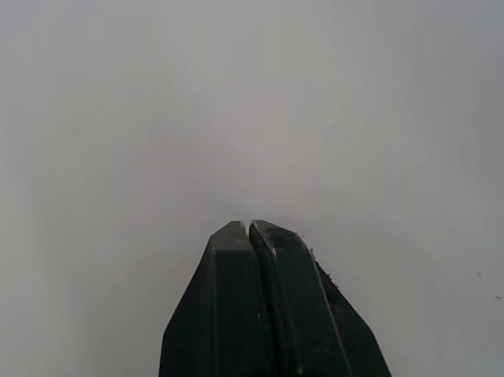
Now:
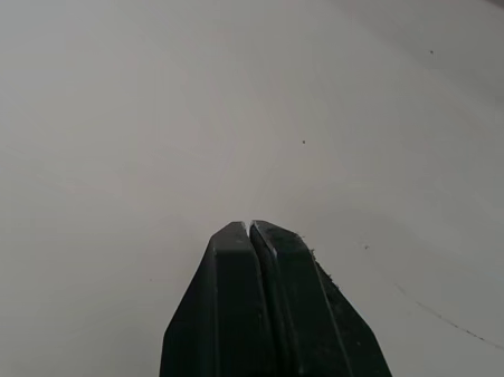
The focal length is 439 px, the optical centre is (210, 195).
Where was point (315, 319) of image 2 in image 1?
on the gripper
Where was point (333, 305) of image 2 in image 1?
on the gripper
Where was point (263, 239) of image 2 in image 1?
on the gripper
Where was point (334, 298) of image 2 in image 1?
on the gripper
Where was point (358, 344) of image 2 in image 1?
on the gripper
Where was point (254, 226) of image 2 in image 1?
on the gripper
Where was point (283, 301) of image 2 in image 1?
on the gripper
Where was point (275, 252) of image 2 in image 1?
on the gripper
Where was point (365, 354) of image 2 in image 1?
on the gripper
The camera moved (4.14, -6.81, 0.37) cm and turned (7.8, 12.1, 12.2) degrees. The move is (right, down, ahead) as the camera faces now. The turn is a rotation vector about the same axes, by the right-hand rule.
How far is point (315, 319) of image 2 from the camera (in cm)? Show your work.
Same point in image 1: it moves with the camera, so can't triangulate
Depth: about 6.3 cm
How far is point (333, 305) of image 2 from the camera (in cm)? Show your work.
Same point in image 1: it moves with the camera, so can't triangulate
Depth: about 6.7 cm
